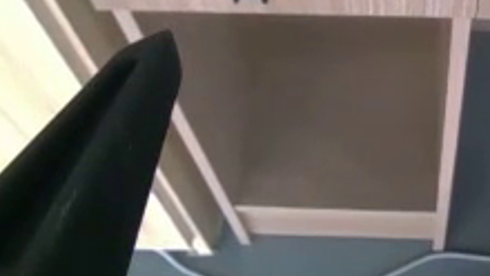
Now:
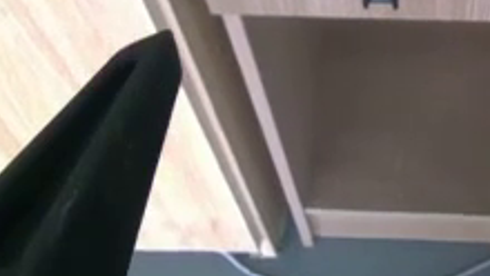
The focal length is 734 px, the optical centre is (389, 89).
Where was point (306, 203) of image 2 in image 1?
[236, 201]
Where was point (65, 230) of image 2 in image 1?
on the gripper
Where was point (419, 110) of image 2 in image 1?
[352, 107]
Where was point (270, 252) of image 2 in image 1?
[205, 250]
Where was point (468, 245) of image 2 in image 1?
[404, 242]
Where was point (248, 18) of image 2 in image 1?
[138, 15]
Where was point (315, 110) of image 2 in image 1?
[248, 108]
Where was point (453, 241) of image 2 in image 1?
[388, 238]
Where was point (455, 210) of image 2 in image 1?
[384, 206]
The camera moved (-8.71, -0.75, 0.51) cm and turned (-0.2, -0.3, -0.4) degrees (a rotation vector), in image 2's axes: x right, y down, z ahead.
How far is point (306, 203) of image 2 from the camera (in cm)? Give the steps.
Same point in image 1: (236, 201)
Lens distortion: small
Without the rotation = (236, 201) rotated by (0.2, 0.3, 0.4) degrees = (239, 197)
Disparity in x = 239 - 306 = -67 px
Pixels from centre = 239 - 389 = -150 px
Depth = (focal length * move right - pixels from centre * move ahead) / disparity = (734 * (-8.71) - (-150) * 0.51) / (-67) = (-6393.14 - (-76.5)) / (-67) = -6316.64 / (-67) = 94.3 cm
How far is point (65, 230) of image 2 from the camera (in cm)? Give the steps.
Same point in image 1: it moves with the camera, so can't triangulate
Depth ~ 8.9 cm
